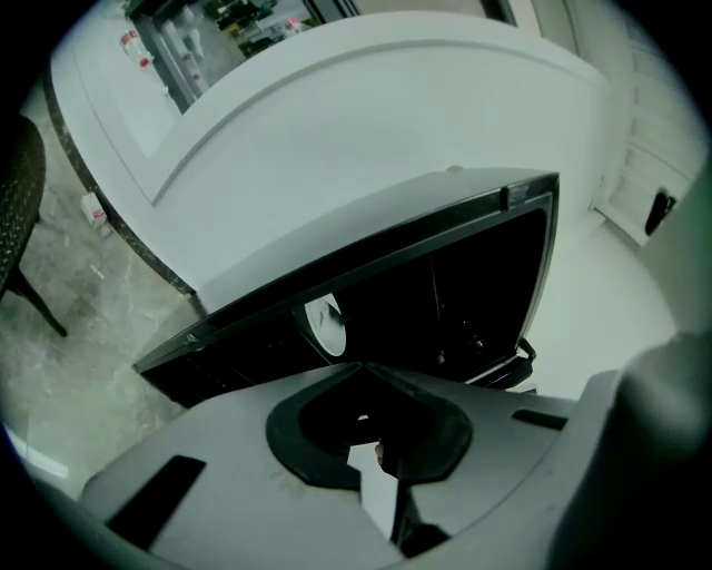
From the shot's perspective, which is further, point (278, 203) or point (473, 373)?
point (278, 203)

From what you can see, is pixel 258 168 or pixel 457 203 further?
pixel 258 168

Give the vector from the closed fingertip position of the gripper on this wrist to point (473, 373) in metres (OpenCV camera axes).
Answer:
(0.234, 0.140, 0.184)

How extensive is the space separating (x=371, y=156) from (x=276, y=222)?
27.2cm

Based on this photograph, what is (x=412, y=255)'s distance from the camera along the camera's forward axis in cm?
13.6

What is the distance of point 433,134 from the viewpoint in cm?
31.4

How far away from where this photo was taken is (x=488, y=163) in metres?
0.334

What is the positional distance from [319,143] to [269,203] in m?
0.182

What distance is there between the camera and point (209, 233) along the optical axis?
1.157 ft

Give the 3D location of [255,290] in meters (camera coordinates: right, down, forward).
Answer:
(-0.098, 0.006, 0.142)

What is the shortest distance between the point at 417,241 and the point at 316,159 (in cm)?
34.5

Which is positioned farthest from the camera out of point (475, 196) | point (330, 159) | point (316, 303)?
point (330, 159)

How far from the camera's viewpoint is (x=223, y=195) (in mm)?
326

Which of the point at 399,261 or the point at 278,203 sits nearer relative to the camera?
the point at 399,261

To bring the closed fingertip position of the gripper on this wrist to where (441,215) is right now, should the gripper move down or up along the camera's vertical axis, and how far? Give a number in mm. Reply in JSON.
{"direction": "up", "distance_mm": 108}

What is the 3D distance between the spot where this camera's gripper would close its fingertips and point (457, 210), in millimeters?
135

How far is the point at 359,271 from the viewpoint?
0.458 feet

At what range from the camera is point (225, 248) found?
0.375 m

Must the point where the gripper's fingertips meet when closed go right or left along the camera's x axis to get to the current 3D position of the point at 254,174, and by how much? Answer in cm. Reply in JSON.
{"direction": "left", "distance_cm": 26.2}

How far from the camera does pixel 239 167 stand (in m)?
0.310

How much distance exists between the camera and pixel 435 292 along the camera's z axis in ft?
0.830

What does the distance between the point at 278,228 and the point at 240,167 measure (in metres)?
0.187

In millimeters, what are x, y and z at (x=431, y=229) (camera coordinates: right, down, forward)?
(58, -44, 128)

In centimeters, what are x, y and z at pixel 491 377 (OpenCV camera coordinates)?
(27.7, 20.0, 27.4)

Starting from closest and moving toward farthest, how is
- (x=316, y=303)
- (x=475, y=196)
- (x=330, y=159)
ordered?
(x=475, y=196) < (x=316, y=303) < (x=330, y=159)

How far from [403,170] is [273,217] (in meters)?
0.332

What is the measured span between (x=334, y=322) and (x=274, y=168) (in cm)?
37.4
